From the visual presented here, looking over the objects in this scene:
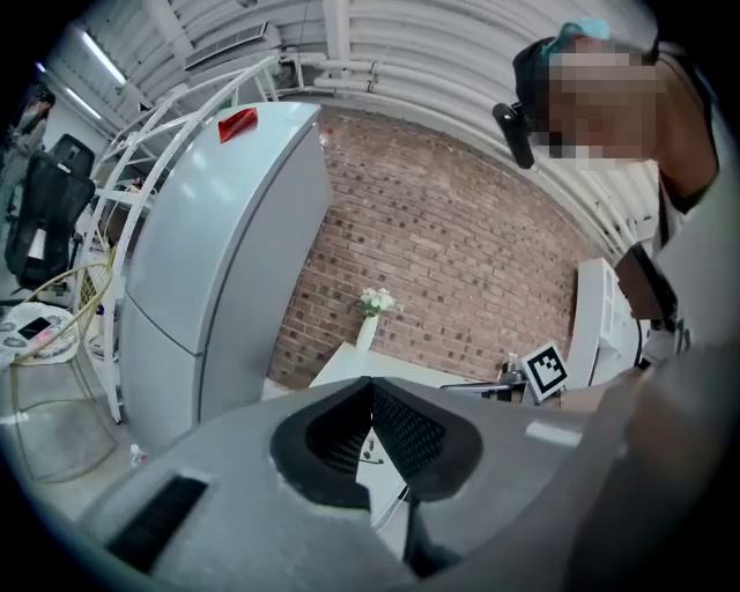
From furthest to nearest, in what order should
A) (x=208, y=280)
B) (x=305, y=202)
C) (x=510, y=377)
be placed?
(x=305, y=202)
(x=208, y=280)
(x=510, y=377)

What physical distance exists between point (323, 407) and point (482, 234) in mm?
1330

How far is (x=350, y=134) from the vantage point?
108.7cm

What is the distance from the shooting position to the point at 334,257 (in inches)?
38.72

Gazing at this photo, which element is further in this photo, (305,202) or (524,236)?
(524,236)

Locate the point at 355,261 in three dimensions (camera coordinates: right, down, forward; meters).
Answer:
(-0.088, -0.171, 0.986)

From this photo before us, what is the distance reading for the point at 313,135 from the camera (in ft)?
1.59

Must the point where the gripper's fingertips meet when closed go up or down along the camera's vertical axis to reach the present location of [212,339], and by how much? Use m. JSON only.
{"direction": "down", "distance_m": 0.082}

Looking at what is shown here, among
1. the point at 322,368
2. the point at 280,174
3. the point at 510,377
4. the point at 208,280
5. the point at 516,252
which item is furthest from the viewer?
the point at 516,252

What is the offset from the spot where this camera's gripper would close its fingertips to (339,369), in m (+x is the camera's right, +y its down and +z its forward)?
(-0.110, 0.199, 0.423)

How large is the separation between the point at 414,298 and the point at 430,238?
0.39 metres

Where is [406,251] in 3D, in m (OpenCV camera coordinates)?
(0.210, -0.238, 1.006)

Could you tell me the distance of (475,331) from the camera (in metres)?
0.98

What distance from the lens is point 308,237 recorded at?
32.62 inches

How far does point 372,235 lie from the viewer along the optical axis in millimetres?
1006

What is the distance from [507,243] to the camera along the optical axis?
3.443 feet

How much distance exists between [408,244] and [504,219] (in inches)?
32.54

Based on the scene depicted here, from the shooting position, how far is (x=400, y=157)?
1.08m

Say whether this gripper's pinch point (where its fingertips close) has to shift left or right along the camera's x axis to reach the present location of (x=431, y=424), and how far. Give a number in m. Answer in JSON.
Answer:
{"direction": "right", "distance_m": 0.017}

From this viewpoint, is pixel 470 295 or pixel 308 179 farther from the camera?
pixel 470 295

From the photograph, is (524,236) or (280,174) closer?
(280,174)

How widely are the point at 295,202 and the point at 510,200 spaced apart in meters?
1.55

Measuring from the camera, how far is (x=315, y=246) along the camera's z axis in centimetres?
98.4

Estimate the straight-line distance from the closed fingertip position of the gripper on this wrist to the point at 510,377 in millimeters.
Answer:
258

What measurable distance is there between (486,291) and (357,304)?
32.23 inches

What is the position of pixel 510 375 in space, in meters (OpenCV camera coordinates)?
(0.226, 0.135, 0.222)

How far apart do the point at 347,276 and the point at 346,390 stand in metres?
0.91
